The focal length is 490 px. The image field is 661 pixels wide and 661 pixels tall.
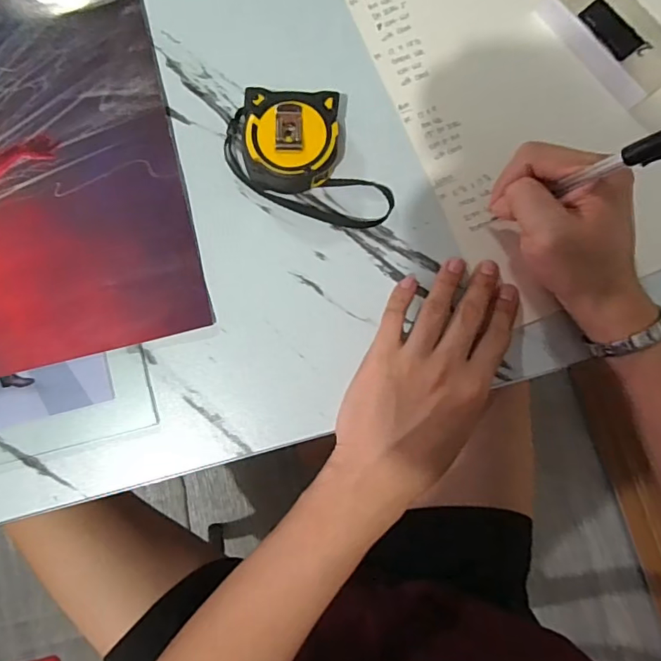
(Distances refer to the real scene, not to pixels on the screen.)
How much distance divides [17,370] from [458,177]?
1.160 ft

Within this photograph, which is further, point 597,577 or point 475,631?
point 597,577

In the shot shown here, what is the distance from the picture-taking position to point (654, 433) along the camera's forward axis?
35.5 cm

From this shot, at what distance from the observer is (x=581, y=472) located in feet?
3.512

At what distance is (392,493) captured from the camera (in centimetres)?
33.1

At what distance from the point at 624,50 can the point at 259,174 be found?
274mm

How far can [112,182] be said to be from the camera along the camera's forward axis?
34.0 centimetres

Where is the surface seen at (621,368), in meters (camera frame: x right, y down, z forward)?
(0.179, 0.023, 0.348)

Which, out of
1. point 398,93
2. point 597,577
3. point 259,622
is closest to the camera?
point 259,622

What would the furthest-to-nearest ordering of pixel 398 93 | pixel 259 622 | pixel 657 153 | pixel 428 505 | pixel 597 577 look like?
pixel 597 577, pixel 428 505, pixel 398 93, pixel 259 622, pixel 657 153

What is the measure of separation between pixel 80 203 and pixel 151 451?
189mm

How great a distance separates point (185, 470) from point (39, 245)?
0.197 m

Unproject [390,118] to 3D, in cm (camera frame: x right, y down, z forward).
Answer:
(4.2, -16.0, 37.2)

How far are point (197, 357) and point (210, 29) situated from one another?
25.4cm

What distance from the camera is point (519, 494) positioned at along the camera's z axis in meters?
0.547

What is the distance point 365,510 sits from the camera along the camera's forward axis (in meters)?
0.329

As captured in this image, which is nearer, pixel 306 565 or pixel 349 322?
pixel 306 565

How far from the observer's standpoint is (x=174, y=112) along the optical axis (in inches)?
13.87

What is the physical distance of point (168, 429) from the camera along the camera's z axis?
34.1 centimetres

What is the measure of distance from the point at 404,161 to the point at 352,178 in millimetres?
41

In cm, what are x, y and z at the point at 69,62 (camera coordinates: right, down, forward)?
(-20.1, -20.7, 34.1)

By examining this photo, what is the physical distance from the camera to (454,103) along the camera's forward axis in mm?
378
